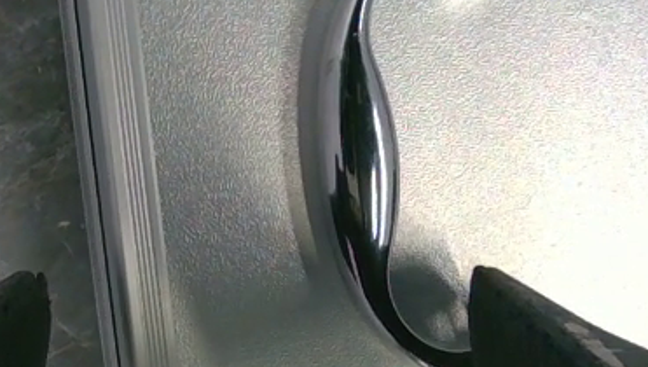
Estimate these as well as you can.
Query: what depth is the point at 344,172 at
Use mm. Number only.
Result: 144
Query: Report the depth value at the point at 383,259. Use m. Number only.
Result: 0.146
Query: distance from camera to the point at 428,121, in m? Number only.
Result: 0.155
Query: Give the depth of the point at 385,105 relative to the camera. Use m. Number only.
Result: 0.146
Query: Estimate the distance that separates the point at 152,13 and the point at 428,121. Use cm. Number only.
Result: 5.8
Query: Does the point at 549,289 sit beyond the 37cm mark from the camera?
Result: no
